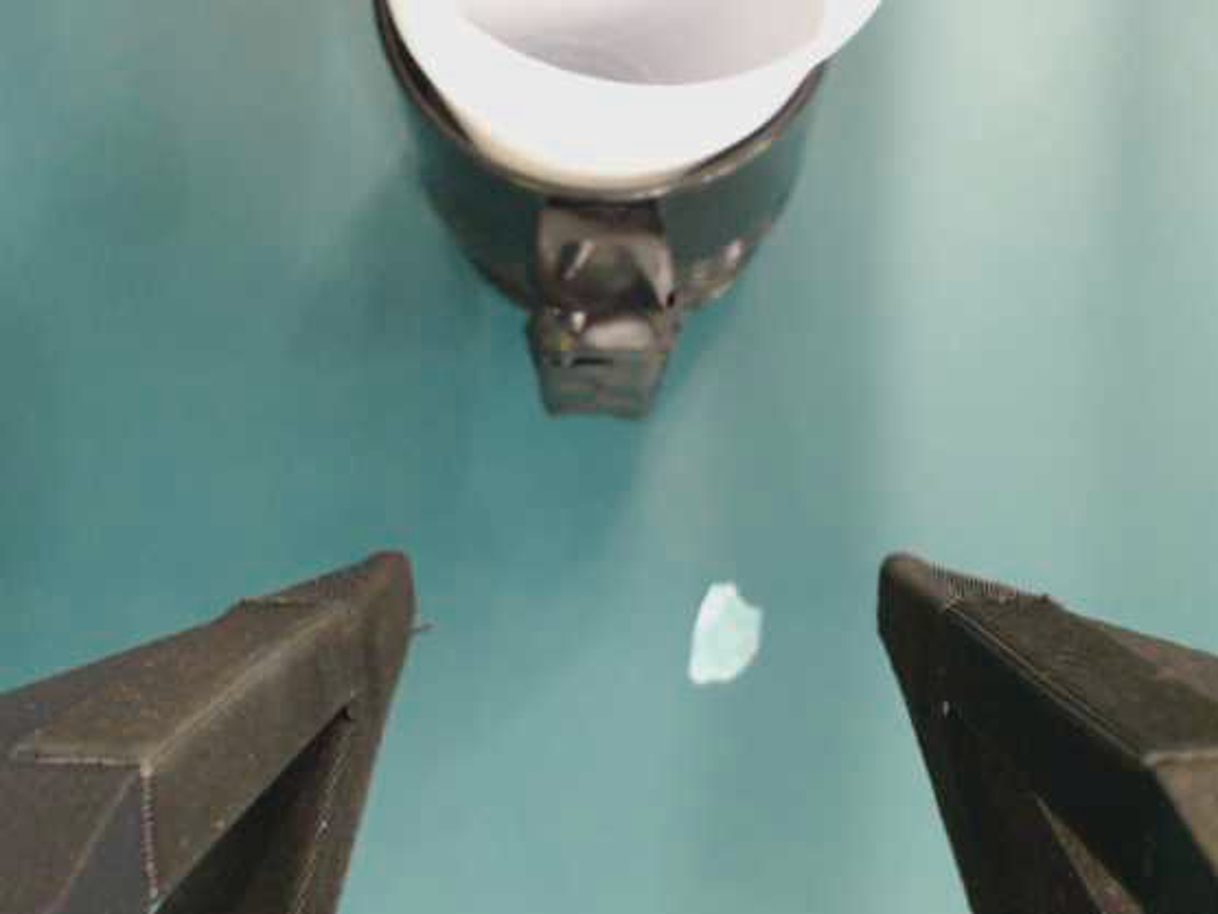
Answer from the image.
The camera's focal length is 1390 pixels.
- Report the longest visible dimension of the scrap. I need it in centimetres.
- 2 cm
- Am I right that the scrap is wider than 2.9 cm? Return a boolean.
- False
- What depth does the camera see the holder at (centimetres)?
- 21 cm
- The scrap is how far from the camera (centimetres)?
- 26 cm
